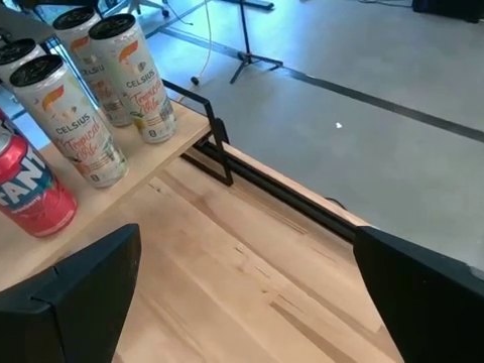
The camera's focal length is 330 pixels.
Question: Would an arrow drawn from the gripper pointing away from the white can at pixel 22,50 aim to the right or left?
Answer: right

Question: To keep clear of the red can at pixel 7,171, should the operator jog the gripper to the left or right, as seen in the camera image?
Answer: right

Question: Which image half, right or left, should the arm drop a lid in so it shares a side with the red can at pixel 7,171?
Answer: left

